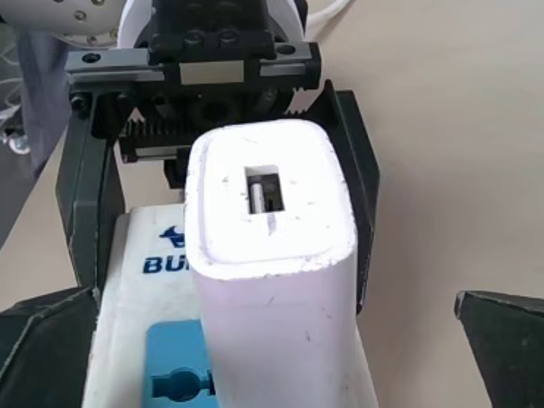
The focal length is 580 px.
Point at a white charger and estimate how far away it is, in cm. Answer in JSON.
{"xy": [270, 226], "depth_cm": 8.7}
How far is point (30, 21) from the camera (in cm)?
24.8
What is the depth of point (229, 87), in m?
0.171
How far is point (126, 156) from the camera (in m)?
0.189
